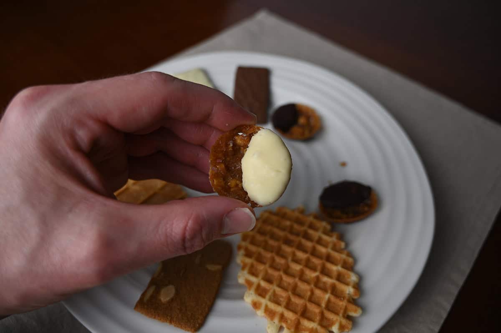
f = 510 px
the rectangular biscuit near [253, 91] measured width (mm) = 25
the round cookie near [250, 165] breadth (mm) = 39
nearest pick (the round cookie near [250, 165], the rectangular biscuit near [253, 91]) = round cookie
